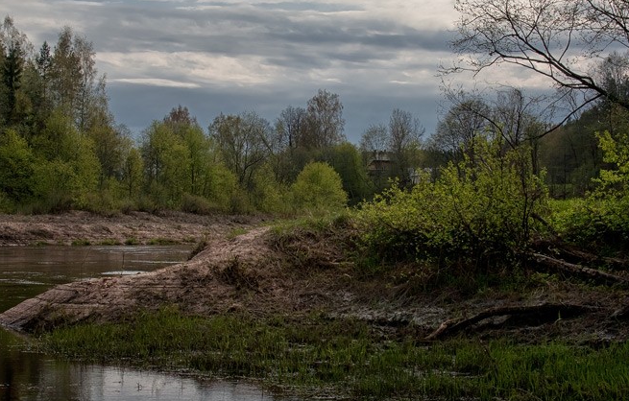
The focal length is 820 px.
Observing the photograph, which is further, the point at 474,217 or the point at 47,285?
the point at 47,285

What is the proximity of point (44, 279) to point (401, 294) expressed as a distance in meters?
16.7

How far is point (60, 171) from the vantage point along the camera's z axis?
257 ft

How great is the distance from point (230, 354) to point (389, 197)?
834 cm

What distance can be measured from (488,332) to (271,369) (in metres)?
3.84

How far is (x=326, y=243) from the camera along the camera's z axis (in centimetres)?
2110

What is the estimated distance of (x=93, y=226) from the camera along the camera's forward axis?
224 ft

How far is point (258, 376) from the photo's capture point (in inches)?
489

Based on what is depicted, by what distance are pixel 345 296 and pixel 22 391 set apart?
26.6ft

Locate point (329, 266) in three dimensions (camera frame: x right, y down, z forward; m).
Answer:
(0.37, 1.60, 19.96)

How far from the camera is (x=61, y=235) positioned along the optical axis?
62056 mm

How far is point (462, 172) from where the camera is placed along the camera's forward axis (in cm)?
2079

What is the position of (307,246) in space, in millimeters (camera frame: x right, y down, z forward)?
(-172, 1166, 20914)

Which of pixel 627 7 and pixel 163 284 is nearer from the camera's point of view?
pixel 627 7

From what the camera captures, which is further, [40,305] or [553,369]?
[40,305]

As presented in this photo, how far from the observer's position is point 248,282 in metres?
18.9

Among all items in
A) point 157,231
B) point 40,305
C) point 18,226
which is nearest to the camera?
point 40,305

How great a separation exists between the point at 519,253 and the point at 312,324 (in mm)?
4660

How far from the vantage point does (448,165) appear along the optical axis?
1869 cm

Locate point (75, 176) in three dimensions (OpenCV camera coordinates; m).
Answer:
(-23.06, -2.26, 78.92)

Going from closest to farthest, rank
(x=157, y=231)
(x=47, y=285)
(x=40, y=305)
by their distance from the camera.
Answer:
1. (x=40, y=305)
2. (x=47, y=285)
3. (x=157, y=231)

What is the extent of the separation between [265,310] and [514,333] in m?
5.62

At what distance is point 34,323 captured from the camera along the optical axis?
1752 cm
